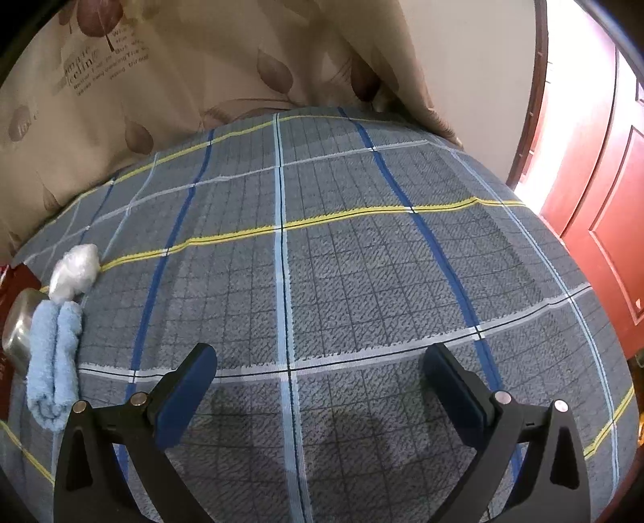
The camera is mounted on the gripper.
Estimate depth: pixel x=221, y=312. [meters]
0.140 meters
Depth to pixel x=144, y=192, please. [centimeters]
26.2 centimeters
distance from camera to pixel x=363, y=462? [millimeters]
81 millimeters
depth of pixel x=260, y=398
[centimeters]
10.6 centimeters
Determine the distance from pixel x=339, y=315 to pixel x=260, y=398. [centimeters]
6.0 centimeters
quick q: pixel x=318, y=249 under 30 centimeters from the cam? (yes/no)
Yes
